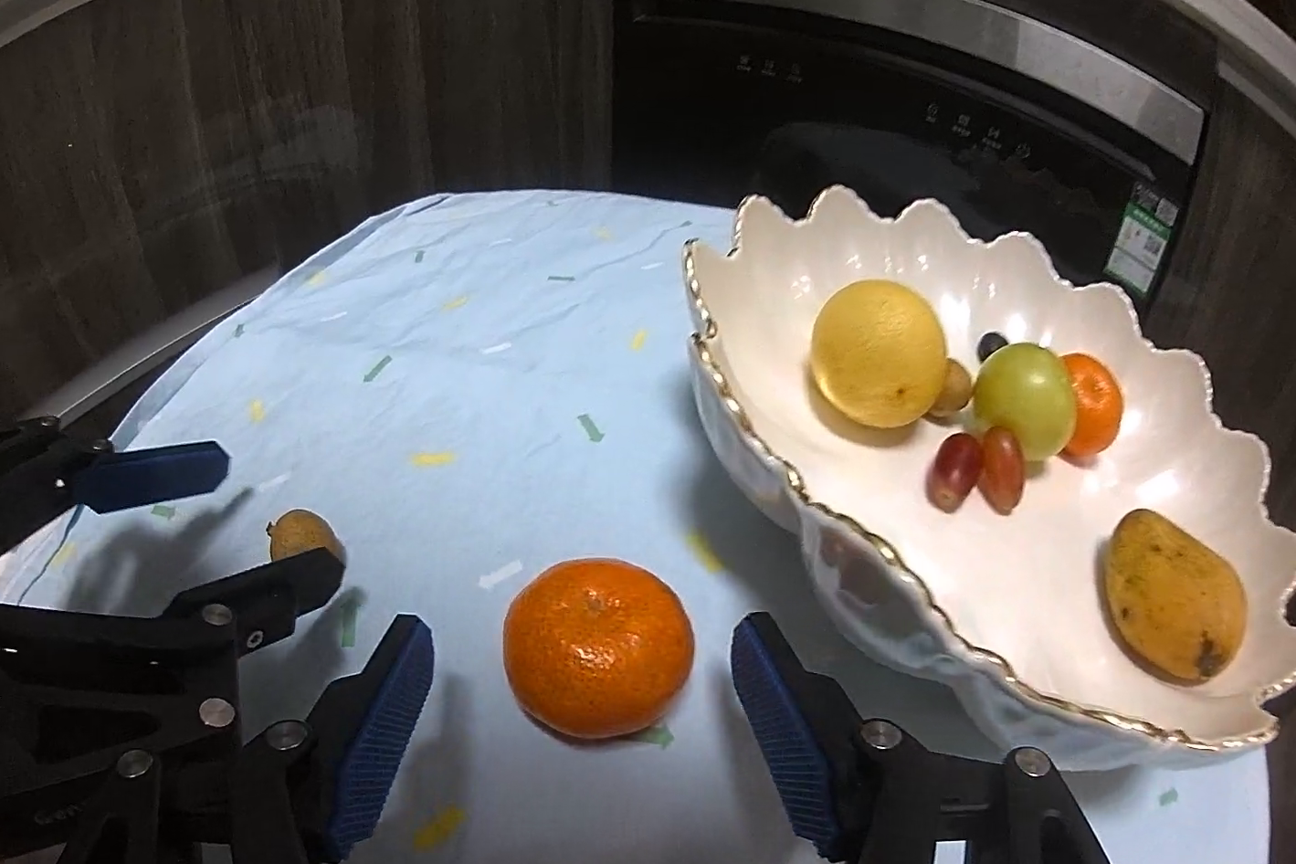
The breadth of the orange mandarin is about 1.7 inches.
Of the orange mandarin and the green fruit, the camera is closer to the orange mandarin.
A straight line from the orange mandarin at x=598, y=647 to the yellow citrus at x=877, y=352 would be 5.4 inches long.
